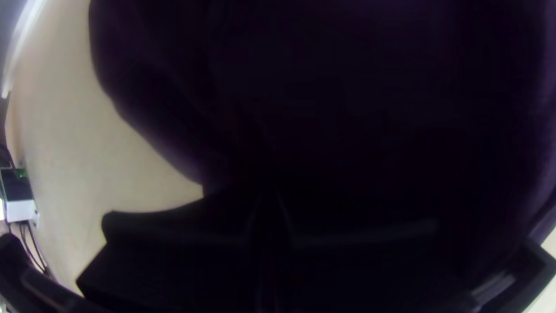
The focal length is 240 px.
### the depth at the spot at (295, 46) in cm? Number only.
11.5

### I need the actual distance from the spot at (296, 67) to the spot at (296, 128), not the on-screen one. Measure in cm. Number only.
3.2

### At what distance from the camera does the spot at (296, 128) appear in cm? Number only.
11.8

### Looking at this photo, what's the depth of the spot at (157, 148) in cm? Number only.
14.0

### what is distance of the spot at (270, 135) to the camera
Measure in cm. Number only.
12.0

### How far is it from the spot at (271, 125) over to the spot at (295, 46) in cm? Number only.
4.3

